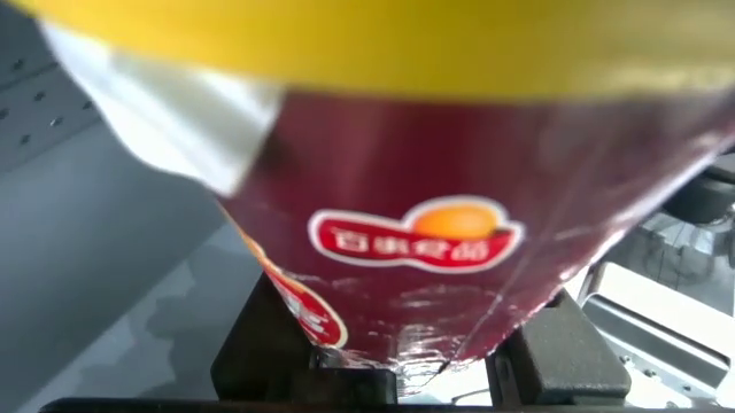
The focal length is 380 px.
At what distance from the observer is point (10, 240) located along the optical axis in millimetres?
234

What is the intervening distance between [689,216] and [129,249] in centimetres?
56.2

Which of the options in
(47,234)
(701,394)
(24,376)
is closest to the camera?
(24,376)

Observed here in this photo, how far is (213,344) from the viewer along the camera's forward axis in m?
0.222

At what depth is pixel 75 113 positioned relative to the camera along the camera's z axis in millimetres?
287

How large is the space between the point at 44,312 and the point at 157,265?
0.207ft

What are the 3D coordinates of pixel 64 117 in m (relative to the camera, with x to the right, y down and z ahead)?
(-0.233, -0.073, 0.281)

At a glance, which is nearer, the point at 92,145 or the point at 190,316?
the point at 190,316

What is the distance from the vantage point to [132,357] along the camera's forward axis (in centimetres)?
21.1

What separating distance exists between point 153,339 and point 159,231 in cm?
7.5

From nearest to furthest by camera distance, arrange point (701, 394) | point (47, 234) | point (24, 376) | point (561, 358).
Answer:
point (561, 358)
point (24, 376)
point (47, 234)
point (701, 394)

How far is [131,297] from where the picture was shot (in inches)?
9.00

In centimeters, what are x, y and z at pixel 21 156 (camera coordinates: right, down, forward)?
(-25.4, -4.1, 26.7)

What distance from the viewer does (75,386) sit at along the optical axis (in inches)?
7.78

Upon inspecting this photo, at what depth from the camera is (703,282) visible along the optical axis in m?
0.418

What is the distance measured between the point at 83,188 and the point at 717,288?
0.625 metres

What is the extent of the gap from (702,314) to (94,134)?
23.73 inches

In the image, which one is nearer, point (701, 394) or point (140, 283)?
point (140, 283)

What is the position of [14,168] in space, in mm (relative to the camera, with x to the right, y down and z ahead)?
(-258, -32, 266)

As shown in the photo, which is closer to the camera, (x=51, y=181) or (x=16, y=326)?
(x=16, y=326)

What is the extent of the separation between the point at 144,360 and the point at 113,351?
0.061 feet

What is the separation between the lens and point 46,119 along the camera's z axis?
0.271m

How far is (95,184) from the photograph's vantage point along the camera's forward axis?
271 millimetres
